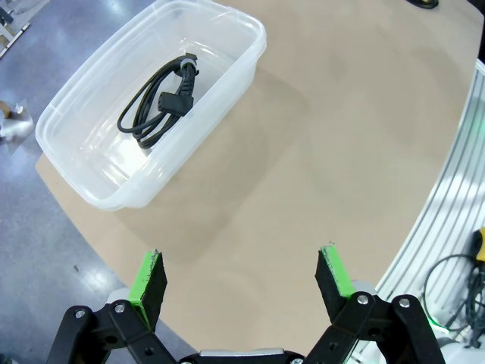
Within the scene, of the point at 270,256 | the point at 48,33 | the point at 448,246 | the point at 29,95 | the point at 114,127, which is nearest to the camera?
the point at 270,256

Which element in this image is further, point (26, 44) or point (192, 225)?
point (26, 44)

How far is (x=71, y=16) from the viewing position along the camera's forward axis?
1.78 m

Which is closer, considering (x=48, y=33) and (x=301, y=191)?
(x=301, y=191)

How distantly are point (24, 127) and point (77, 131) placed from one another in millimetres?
1754

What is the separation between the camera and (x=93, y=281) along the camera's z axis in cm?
122.6

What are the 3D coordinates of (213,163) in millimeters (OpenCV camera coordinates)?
(-42, -35, 411)

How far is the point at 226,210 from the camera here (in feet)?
1.28

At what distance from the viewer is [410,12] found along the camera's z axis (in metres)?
0.49

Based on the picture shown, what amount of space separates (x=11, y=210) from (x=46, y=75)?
3.444 feet

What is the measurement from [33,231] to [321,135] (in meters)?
1.69

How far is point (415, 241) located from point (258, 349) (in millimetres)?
399

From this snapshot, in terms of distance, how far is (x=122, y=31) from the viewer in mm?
353

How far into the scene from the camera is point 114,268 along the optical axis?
14.85 inches

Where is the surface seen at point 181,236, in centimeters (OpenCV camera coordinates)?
(-8.8, 7.2, 38.6)

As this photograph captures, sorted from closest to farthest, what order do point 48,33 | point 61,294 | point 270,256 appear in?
1. point 270,256
2. point 61,294
3. point 48,33

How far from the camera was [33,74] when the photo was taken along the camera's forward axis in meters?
1.65

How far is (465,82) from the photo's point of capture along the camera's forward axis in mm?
437

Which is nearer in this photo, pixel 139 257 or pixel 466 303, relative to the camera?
pixel 139 257

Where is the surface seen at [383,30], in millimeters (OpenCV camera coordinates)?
(306, -338, 473)

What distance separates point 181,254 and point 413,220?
0.36 metres

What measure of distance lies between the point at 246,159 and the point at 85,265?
126.4 centimetres

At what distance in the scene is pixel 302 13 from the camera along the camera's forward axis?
1.602 feet
